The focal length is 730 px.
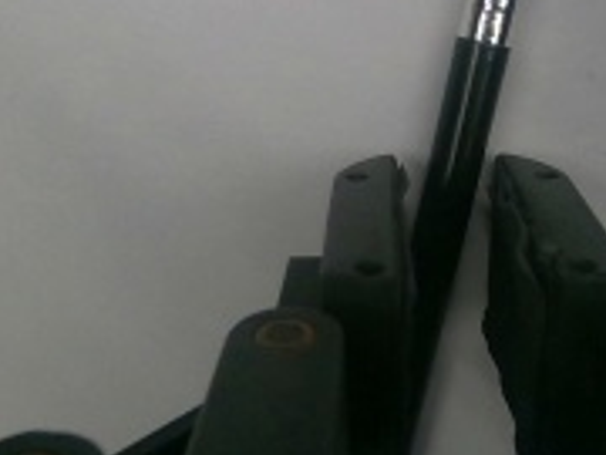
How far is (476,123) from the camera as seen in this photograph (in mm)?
100

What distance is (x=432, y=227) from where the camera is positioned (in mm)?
94

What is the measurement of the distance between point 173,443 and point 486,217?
52mm

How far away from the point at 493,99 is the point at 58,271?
2.79 inches

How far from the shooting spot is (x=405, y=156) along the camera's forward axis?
4.23 inches

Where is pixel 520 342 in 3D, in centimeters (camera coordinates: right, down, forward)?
(2.4, 1.3, 7.9)

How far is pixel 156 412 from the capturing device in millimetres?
123

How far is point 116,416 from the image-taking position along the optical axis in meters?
0.123

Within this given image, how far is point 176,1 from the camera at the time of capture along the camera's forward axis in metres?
0.107

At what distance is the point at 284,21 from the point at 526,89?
0.037 metres

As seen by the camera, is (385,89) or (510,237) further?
(385,89)

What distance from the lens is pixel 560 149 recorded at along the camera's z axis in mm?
105

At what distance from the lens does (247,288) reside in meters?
0.116

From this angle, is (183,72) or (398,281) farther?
(183,72)

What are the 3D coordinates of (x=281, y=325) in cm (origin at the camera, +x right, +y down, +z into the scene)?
(-0.2, 0.9, 6.9)

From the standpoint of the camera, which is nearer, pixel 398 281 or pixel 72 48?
pixel 398 281

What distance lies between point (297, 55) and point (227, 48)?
0.41 inches

